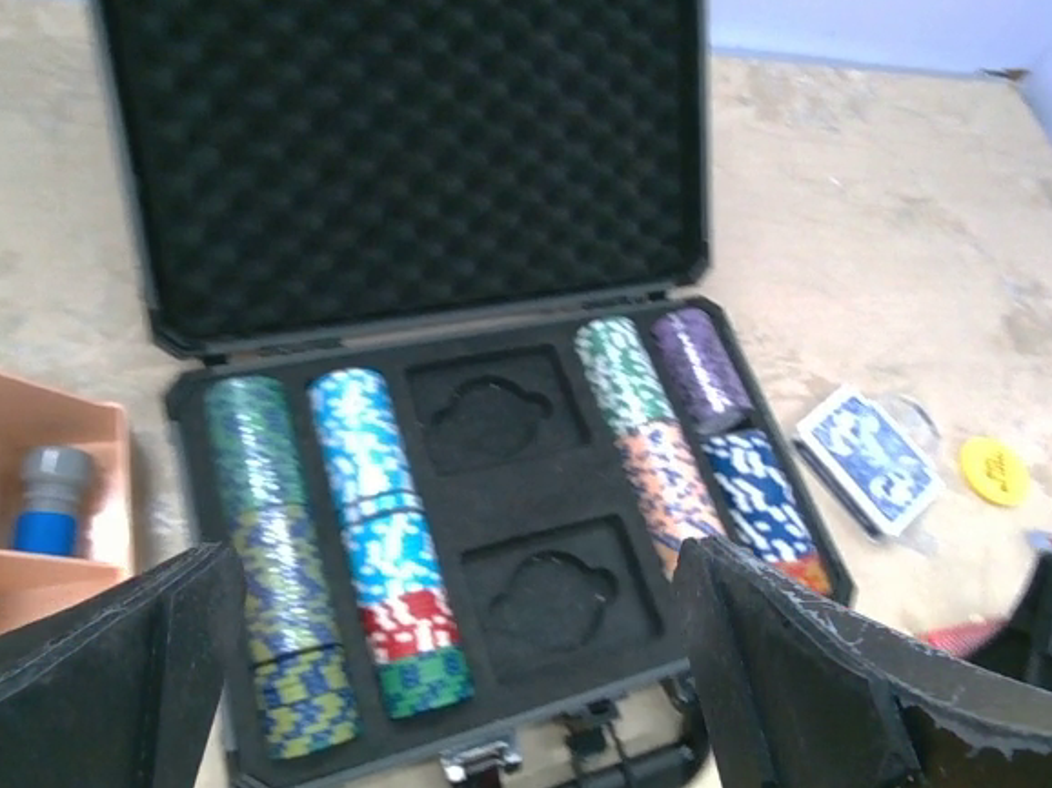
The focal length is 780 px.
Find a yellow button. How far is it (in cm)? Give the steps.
Position in the image: (998, 479)
Edges: (965, 443), (1022, 499)
Span in the image = sqrt((1022 - 965)^2 + (499 - 443)^2) = 80 px
Actual span: about 5.4 cm
Depth = focal length * actual span / span in the image = 780 * 5.4 / 80 = 52.6 cm
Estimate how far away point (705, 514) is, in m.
0.406
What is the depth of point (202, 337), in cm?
40.0
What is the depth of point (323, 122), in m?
0.408
